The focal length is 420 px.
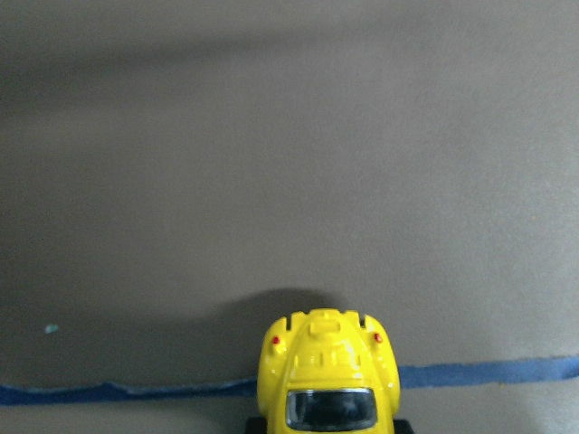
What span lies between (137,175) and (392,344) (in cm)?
11.8

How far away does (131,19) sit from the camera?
0.150 metres

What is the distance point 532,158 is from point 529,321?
63mm

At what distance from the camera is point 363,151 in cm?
15.5

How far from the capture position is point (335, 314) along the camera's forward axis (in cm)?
13.5

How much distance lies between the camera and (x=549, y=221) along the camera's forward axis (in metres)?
0.156

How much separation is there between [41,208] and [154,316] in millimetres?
60

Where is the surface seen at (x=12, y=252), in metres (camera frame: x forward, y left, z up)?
(0.164, 0.110, -0.015)

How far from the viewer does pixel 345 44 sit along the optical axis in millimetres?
149

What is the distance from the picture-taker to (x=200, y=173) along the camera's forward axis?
0.158 metres

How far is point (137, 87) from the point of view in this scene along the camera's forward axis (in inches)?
6.06

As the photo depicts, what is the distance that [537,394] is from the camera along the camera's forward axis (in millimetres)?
166

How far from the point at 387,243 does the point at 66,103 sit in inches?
5.17

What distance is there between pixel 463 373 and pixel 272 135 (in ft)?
0.393

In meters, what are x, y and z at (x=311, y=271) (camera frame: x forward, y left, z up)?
(0.162, -0.008, -0.022)

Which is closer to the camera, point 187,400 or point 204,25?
point 204,25

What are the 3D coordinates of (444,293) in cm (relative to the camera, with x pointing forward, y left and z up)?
(16.1, -5.9, -3.0)

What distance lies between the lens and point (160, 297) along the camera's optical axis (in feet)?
0.541

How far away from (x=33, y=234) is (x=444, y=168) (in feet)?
0.524
